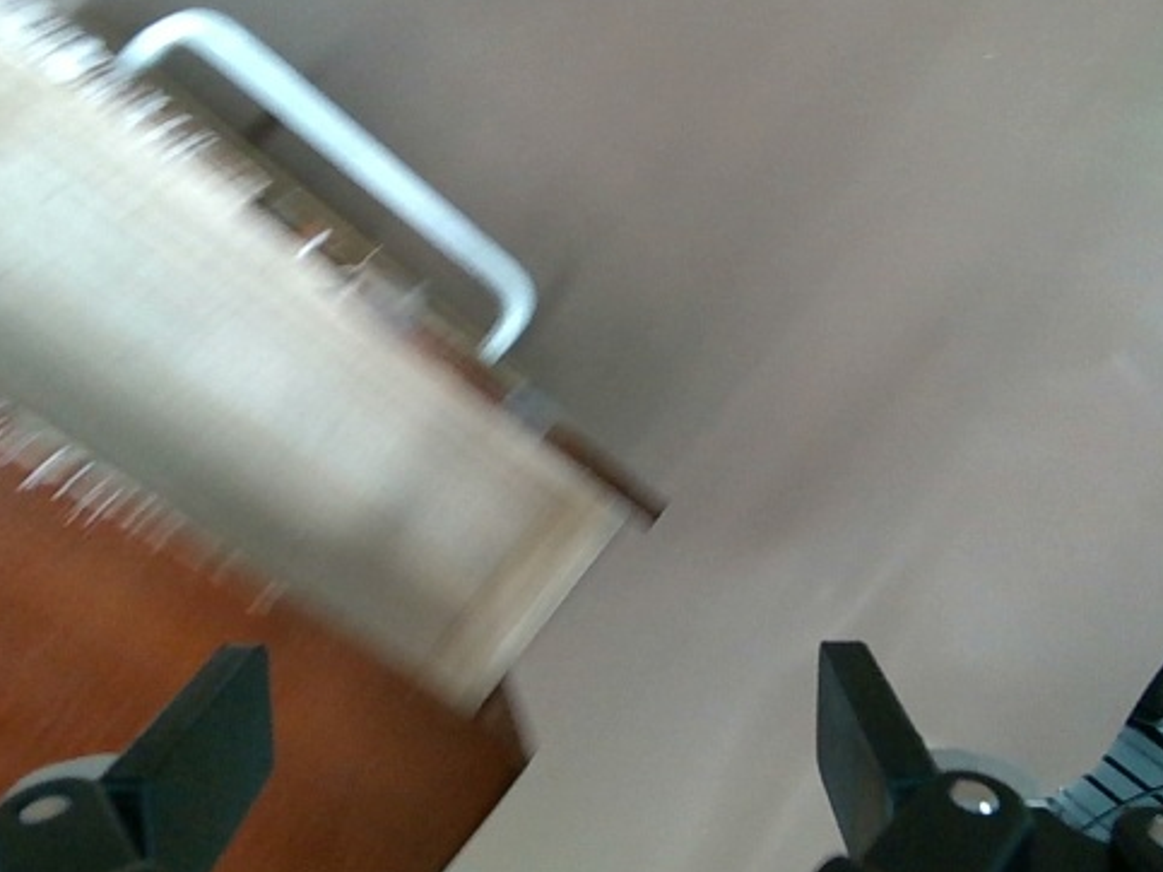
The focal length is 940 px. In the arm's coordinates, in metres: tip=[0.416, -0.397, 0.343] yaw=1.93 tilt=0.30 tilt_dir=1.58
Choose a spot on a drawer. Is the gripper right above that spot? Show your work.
Drawer: pixel (191, 340)
Spot straight below the gripper: (398, 326)
Offset right in the image: about -0.086 m
Offset up in the image: about 0.021 m
Image right, in the arm's axes = (cos(yaw), sin(yaw)) = (cos(1.93), sin(1.93)) = (-0.352, 0.936)
Image up, in the arm's axes = (-sin(yaw), cos(yaw)) = (-0.936, -0.352)
Move = offset right * image right + offset up * image up = -0.086 * (-0.352, 0.936) + 0.021 * (-0.936, -0.352) = (0.011, -0.088) m
New position = tip + move = (0.416, -0.397) + (0.011, -0.088) = (0.427, -0.485) m
Length of the move = sqrt(0.011^2 + (-0.088)^2) = 0.089 m
Lined up (within 0.02 m)? 0.089 >= 0.02, so no
